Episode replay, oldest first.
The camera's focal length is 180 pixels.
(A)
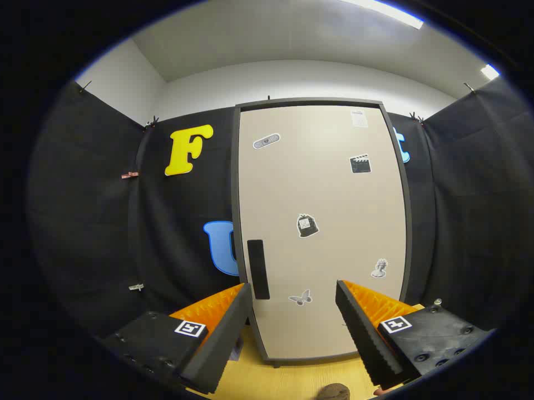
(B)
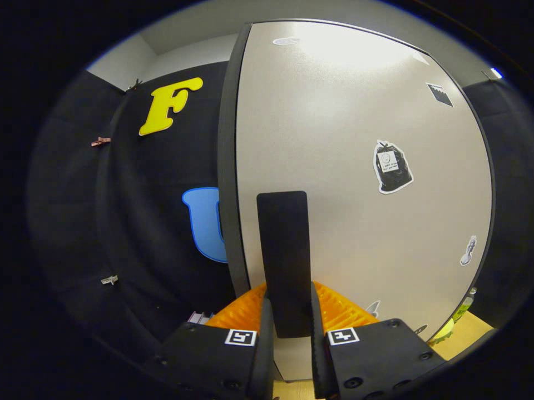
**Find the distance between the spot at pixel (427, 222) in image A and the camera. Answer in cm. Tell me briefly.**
The camera is 77 cm from the spot at pixel (427, 222) in image A.

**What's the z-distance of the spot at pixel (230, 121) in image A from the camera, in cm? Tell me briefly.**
89 cm, roughly.

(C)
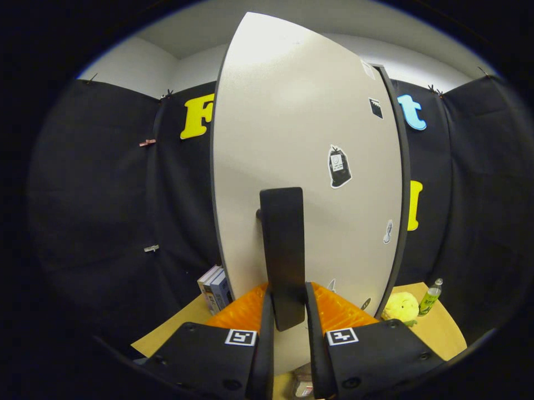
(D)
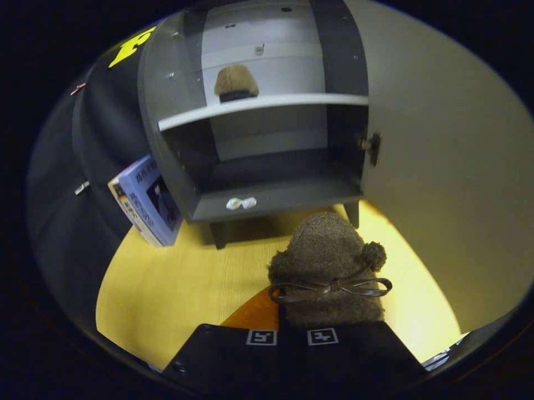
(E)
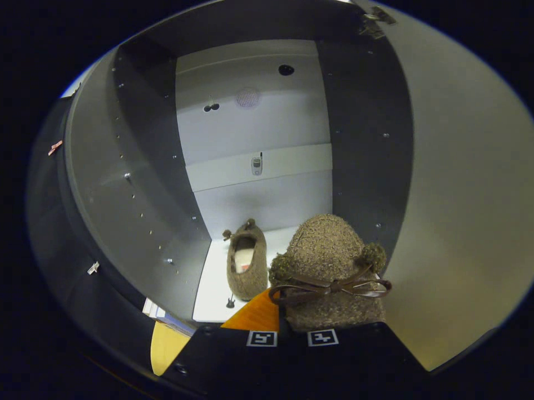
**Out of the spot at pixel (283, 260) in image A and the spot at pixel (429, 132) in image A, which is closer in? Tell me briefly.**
The spot at pixel (283, 260) in image A is in front.

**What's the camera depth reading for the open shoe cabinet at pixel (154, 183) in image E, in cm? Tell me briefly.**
26 cm or so.

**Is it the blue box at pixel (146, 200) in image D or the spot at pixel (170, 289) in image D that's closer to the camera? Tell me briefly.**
The spot at pixel (170, 289) in image D, I think.

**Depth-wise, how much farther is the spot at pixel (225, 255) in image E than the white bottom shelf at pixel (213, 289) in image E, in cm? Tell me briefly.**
Around 10 cm, I think.

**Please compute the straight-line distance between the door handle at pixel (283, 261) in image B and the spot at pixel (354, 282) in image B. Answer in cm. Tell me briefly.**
Close to 8 cm.

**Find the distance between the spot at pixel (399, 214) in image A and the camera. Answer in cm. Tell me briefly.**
Roughly 29 cm.

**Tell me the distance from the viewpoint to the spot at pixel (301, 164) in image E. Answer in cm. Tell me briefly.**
41 cm.

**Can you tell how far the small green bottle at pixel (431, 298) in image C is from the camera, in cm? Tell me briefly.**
Roughly 35 cm.

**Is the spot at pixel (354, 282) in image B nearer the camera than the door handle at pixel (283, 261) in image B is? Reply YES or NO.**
NO

